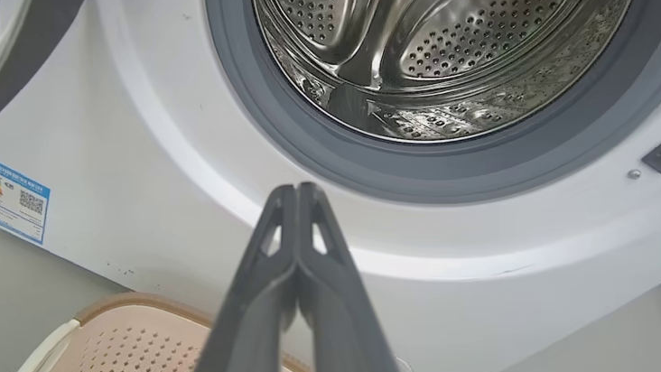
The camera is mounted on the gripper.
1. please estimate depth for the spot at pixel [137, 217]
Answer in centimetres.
Approximately 45.3 centimetres
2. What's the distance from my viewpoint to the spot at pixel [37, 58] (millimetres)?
Approximately 272 millimetres
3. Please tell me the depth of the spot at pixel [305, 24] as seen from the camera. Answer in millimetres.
Approximately 719 millimetres
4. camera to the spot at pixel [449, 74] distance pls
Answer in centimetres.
Approximately 73.6 centimetres
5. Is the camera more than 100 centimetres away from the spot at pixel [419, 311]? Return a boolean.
False
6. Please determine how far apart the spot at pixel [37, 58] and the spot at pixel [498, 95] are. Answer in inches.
Approximately 24.4 inches
